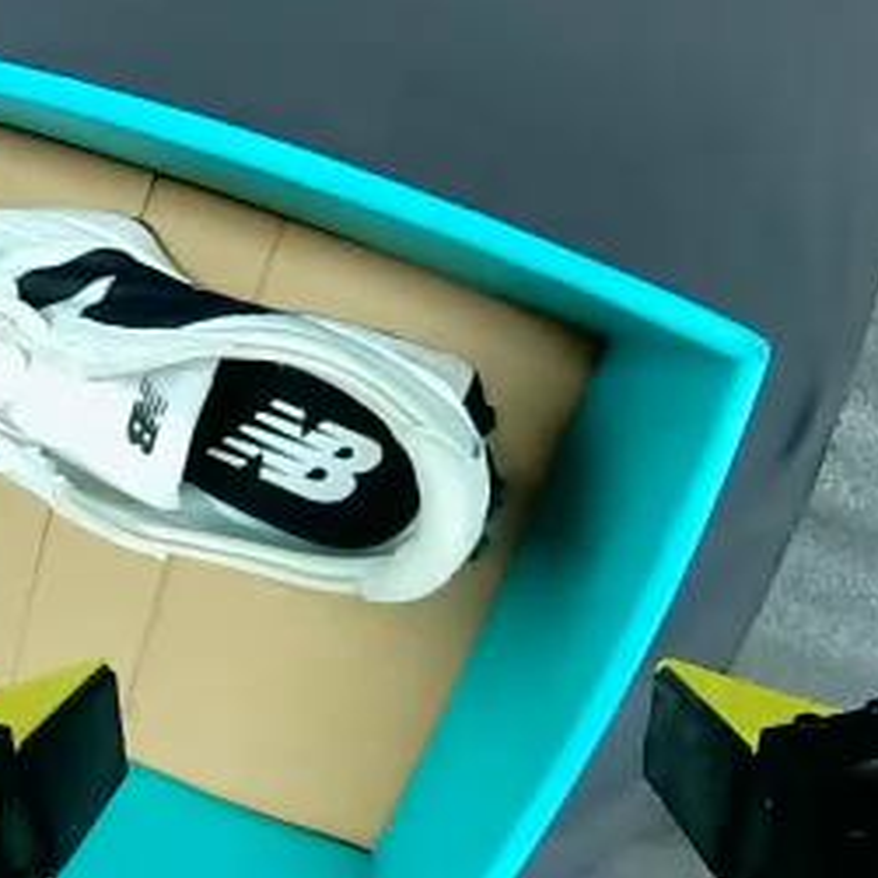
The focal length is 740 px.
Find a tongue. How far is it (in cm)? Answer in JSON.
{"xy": [110, 428], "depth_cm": 22.4}
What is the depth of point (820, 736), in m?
0.072
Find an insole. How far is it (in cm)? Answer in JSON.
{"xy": [292, 449], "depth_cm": 26.7}
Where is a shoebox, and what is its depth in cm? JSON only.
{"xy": [351, 764], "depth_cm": 33.3}
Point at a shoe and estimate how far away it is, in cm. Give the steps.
Position in the image: (190, 421)
Opposite edges: (108, 535), (212, 291)
Size in pixels = sqrt((212 - 108)**2 + (535 - 291)**2) = 265 px
Real size ~ 8.7 cm
Depth = focal length * real size / size in pixels = 740 * 8.7 / 265 = 24.3 cm
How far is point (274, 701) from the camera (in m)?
0.330
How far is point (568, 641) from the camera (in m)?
0.221
